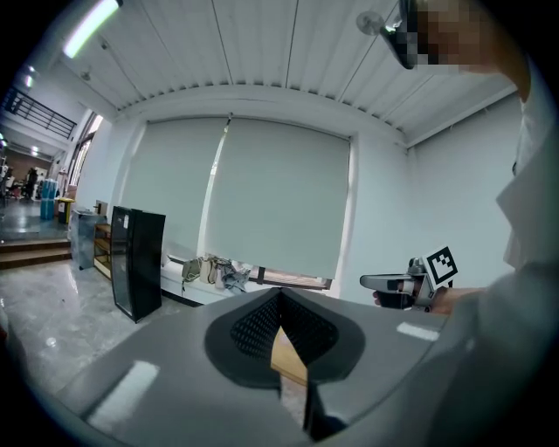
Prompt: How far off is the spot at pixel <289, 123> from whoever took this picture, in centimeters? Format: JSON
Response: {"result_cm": 155.8}

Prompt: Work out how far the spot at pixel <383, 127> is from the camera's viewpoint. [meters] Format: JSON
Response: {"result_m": 1.325}

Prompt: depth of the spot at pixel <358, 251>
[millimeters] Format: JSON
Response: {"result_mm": 1357}

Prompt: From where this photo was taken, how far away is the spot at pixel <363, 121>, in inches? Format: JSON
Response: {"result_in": 51.5}

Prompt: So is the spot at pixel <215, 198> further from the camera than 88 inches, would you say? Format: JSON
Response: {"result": false}

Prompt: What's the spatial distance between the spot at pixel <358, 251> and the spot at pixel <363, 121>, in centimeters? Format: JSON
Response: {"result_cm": 168.1}

